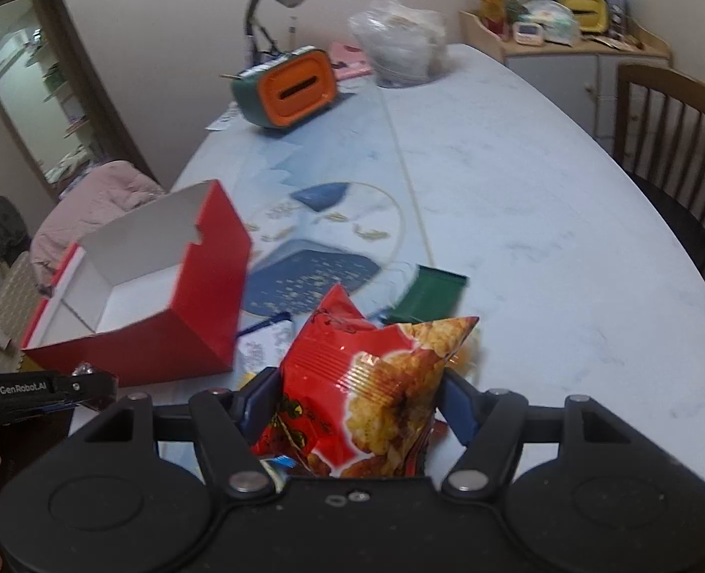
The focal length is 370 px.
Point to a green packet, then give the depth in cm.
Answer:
[428, 297], 33.2 cm

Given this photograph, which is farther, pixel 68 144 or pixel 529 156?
pixel 68 144

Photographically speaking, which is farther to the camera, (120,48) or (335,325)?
(120,48)

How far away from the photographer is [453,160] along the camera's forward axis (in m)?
0.495

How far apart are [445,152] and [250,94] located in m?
0.410

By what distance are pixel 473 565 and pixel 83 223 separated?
124.3 cm

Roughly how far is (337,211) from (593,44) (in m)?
0.914

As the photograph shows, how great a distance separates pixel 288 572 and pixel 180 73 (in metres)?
1.372

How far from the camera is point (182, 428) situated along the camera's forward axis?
0.084 m

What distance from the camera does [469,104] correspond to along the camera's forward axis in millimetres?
609

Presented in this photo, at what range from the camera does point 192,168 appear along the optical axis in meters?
0.753

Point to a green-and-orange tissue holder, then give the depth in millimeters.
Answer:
[288,89], 663 millimeters

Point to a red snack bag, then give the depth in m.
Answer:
(368, 386), 0.118 m

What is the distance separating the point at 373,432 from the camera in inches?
4.37

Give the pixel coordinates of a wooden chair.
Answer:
(678, 147)

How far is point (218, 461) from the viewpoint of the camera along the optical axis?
61mm

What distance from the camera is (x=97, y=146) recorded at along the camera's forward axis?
2.430 metres

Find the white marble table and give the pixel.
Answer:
[543, 205]

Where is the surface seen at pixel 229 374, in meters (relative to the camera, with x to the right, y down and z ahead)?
(-0.124, 0.088, 0.353)

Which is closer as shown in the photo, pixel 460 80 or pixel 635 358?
pixel 635 358

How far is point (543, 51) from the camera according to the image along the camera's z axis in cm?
70.3

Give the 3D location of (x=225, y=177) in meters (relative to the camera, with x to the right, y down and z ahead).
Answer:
(-0.244, -0.207, 0.662)
